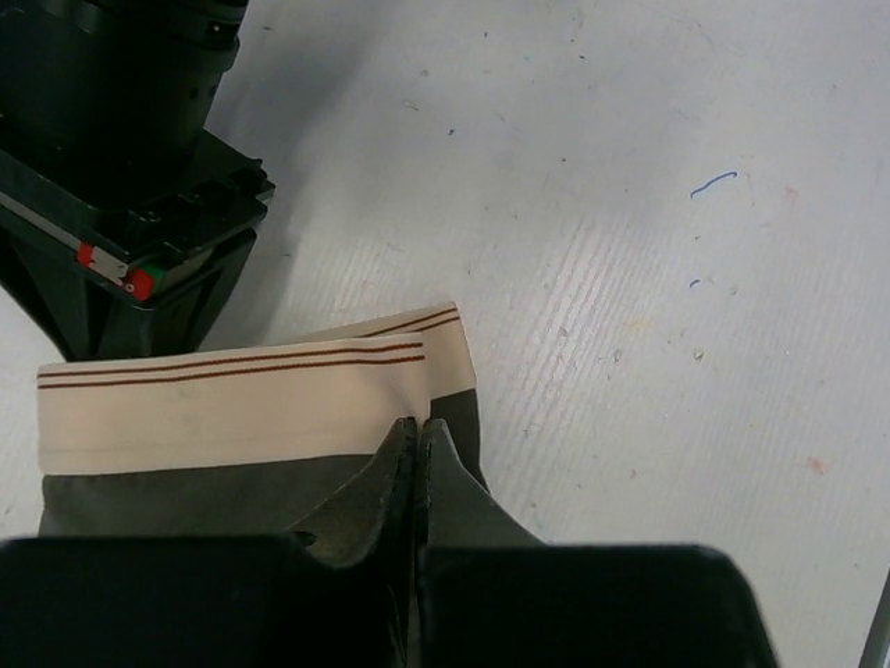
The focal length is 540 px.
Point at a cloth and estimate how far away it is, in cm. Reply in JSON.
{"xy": [230, 441], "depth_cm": 19.0}
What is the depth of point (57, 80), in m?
0.12
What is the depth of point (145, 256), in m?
0.14
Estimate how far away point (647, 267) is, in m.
0.23
